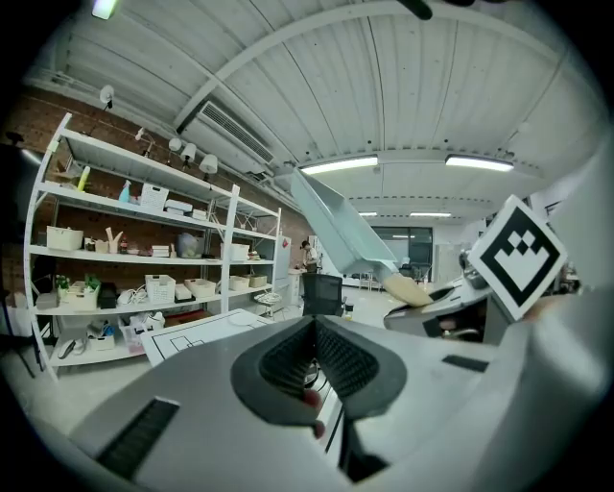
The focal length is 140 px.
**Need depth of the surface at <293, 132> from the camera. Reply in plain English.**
Its depth is about 6.0 ft.

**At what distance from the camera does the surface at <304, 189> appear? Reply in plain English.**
Roughly 0.6 ft from the viewpoint.

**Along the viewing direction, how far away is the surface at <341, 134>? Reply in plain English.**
It's roughly 5.8 ft from the lens.

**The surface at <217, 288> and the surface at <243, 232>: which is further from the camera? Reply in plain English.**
It would be the surface at <243, 232>.

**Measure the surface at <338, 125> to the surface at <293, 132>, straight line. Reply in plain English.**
roughly 2.2 ft

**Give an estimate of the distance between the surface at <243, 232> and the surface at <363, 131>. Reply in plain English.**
About 7.3 ft apart.

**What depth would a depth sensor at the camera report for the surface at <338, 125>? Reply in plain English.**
It's roughly 5.4 ft from the lens.

